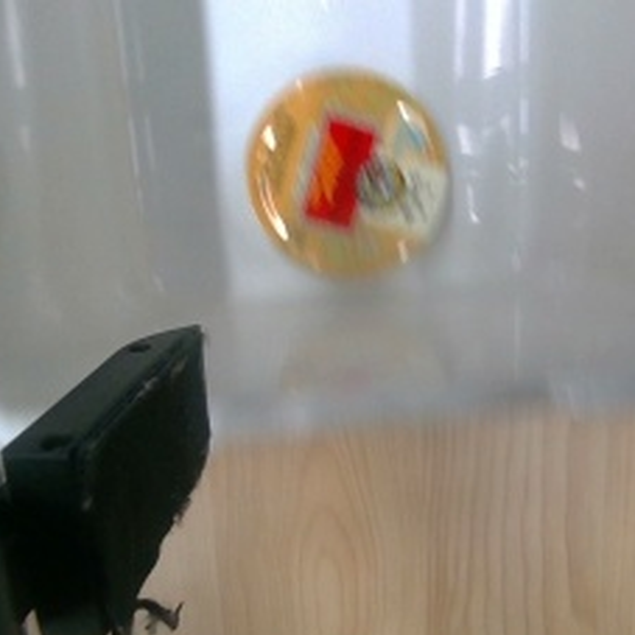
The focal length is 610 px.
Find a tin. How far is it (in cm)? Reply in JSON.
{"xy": [351, 172], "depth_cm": 22.7}
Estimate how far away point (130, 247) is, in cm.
22.9
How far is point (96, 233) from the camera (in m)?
0.223
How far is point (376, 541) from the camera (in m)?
0.270
